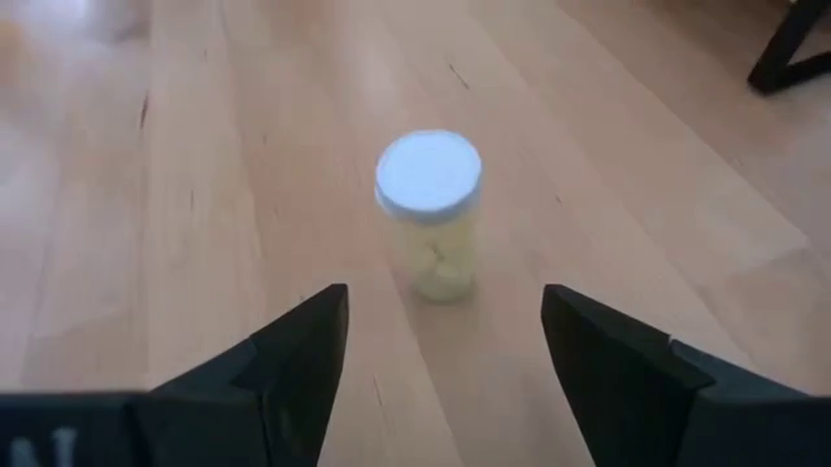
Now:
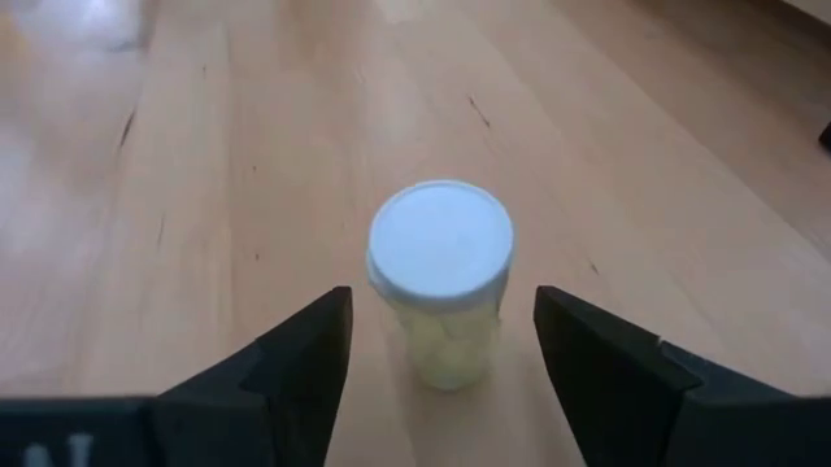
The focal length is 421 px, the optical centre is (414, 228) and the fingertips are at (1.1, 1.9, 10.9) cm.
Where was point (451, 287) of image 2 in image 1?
[436, 203]
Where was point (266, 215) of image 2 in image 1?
[281, 178]
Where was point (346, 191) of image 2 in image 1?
[348, 150]
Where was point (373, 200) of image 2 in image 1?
[372, 157]
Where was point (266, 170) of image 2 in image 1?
[275, 138]
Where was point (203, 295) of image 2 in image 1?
[236, 248]
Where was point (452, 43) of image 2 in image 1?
[432, 13]
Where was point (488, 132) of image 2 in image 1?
[467, 93]
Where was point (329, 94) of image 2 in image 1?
[324, 68]
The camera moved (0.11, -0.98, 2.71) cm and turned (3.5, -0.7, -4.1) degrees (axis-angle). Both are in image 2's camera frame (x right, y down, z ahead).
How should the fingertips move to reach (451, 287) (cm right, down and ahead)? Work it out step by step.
Match in image 1: (436, 203)
Lens distortion: small
Without the rotation = (436, 203) rotated by (-3.5, 0.7, 4.1) degrees = (442, 231)
Shift in y = 231 − 287 = -56 px
Pixels from centre = 231 − 228 = 3 px
Depth = (focal length × move down − pixels from centre × move ahead) ÷ shift = (421 × (-0.98) − 3 × 2.71) ÷ (-56) = (-412.58 − 8.13) ÷ (-56) = -420.71 ÷ (-56) = 7.5 cm
Right of the camera = (x − centre x) × depth ÷ focal length = (451 − 414) × 7.5 ÷ 421 = 0.7 cm
Down from the camera = (y − centre y) × depth ÷ focal length = (287 − 228) × 7.5 ÷ 421 = 1.1 cm
Offset = (right, down, depth) − fingertips = (0.7, 1.1, 7.5) − (1.1, 1.9, 10.9) = (-0.4, -0.8, -3.4) cm
Between the fingers? no
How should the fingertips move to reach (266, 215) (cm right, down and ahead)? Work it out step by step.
Match in image 1: (281, 178)
Lens distortion: small
Without the rotation = (281, 178) rotated by (-3.5, 0.7, 4.1) degrees = (290, 195)
Shift in x = 290 − 266 = 24 px
Pixels from centre = 290 − 414 = -124 px
Depth = (focal length × move right − pixels from centre × move ahead) ÷ shift = (421 × 0.11 − (-124) × 2.71) ÷ 24 = (46.31 − (-336.04)) ÷ 24 = 382.35 ÷ 24 = 15.9 cm
Right of the camera = (x − centre x) × depth ÷ focal length = (266 − 414) × 15.9 ÷ 421 = -5.6 cm
Down from the camera = (y − centre y) × depth ÷ focal length = (215 − 228) × 15.9 ÷ 421 = -0.5 cm
Offset = (right, down, depth) − fingertips = (-5.6, -0.5, 15.9) − (1.1, 1.9, 10.9) = (-6.7, -2.4, 5.0) cm
Between the fingers? no
